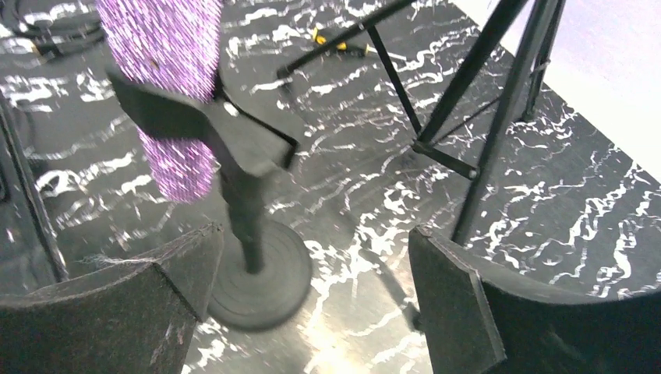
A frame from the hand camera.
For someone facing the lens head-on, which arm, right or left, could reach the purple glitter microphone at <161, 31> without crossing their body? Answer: right
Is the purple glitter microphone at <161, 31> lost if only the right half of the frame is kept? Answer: yes
